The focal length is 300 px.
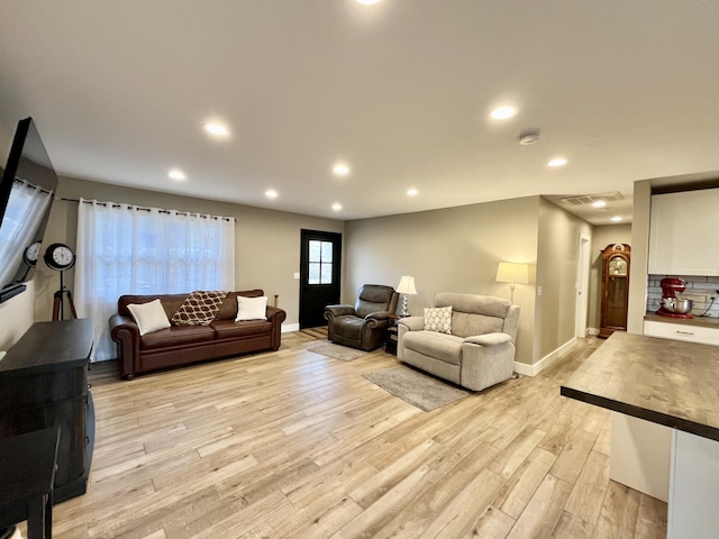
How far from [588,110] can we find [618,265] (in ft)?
17.6

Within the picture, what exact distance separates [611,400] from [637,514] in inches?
46.6

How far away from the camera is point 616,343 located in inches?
85.0

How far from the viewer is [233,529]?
1.54 metres

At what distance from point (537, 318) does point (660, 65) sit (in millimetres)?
3172

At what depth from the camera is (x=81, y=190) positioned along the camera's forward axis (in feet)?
12.4

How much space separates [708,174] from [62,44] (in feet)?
16.1

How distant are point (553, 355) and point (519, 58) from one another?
4.39 m

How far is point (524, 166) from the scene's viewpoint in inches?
108

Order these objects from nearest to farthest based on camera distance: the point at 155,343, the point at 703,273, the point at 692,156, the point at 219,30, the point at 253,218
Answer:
1. the point at 219,30
2. the point at 692,156
3. the point at 703,273
4. the point at 155,343
5. the point at 253,218

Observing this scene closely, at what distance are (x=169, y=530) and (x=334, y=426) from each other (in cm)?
126

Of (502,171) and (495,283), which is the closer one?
(502,171)

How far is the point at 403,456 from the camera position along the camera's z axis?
2.15 meters

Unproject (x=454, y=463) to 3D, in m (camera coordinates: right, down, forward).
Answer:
(0.67, 1.37, 2.09)

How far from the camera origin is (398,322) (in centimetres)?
434

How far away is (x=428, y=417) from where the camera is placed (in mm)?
2719

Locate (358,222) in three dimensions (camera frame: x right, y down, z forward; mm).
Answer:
(-12, -1013, 6426)

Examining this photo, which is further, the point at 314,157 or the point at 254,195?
the point at 254,195

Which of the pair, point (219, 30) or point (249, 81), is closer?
point (219, 30)

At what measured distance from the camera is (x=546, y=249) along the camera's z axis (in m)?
4.03

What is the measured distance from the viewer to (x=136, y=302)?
3.93m

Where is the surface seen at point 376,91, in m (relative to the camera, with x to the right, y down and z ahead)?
(0.10, -0.98, 1.62)

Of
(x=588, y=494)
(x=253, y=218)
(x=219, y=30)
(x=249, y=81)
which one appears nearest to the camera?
(x=219, y=30)
